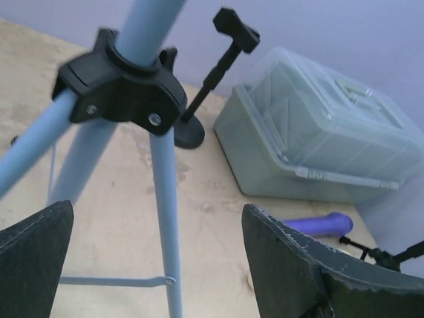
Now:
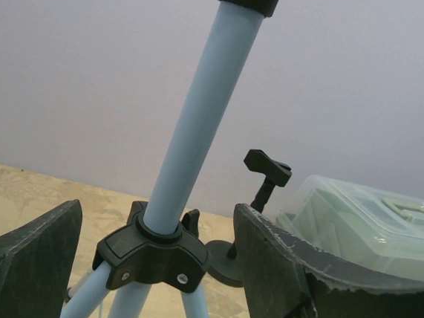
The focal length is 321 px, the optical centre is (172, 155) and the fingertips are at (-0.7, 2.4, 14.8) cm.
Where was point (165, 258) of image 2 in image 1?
[138, 95]
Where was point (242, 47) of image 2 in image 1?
out of view
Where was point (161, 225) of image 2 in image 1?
[137, 56]
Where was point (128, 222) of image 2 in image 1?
[96, 49]
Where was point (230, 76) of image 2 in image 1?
out of view
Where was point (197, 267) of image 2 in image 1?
[174, 108]
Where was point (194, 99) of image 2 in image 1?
out of view
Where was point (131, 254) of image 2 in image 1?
[101, 84]
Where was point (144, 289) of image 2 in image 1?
[109, 129]
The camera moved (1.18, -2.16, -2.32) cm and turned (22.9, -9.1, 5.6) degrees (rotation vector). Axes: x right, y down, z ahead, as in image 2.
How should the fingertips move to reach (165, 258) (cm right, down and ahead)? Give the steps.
Same point in image 1: (138, 95)
Lens distortion: small
Corrected for the turn = (138, 95) rotated by (-22.9, 9.1, -5.6) degrees = (190, 226)
Shift in y = 226 − 258 = -32 px
Pixels from centre = 226 − 155 = 71 px
Depth = (focal length × move down − pixels from centre × move ahead) ÷ shift = (321 × (-2.16) − 71 × (-2.32)) ÷ (-32) = (-693.36 − (-164.72)) ÷ (-32) = -528.64 ÷ (-32) = 16.5 cm
Right of the camera = (x − centre x) × depth ÷ focal length = (165 − 172) × 16.5 ÷ 321 = -0.4 cm
Down from the camera = (y − centre y) × depth ÷ focal length = (258 − 155) × 16.5 ÷ 321 = 5.3 cm
From the fingertips = (right, down, depth) − fingertips = (-0.4, 5.3, 16.5) − (-0.7, 2.4, 14.8) = (0.3, 2.9, 1.7) cm
Between the fingers? no
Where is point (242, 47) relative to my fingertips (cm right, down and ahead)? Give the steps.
Same point in image 1: out of view, so can't triangulate
Depth ≈ 13.3 cm
Right of the camera = (x − centre x) × depth ÷ focal length = (242 − 172) × 13.3 ÷ 321 = 2.9 cm
Down from the camera = (y − centre y) × depth ÷ focal length = (47 − 155) × 13.3 ÷ 321 = -4.5 cm
From the fingertips = (right, down, depth) − fingertips = (2.9, -4.5, 13.3) − (-0.7, 2.4, 14.8) = (3.6, -6.9, -1.5) cm
Between the fingers? no
